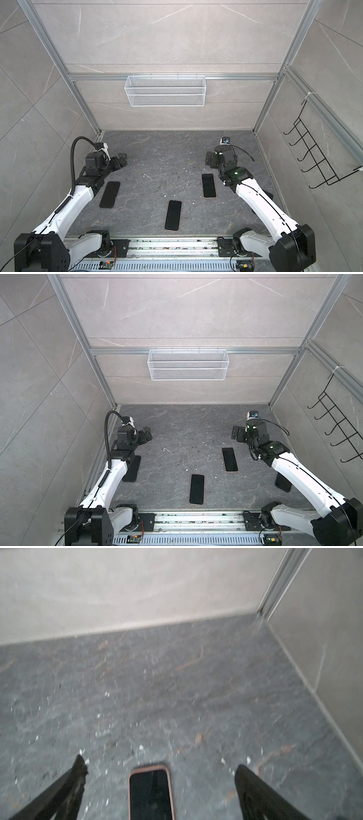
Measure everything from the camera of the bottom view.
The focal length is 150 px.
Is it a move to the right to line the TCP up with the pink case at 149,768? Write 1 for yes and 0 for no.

0

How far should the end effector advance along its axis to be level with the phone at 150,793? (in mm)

96

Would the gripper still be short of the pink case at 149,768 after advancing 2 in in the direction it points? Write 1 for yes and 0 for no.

1

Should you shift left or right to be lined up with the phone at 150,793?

left

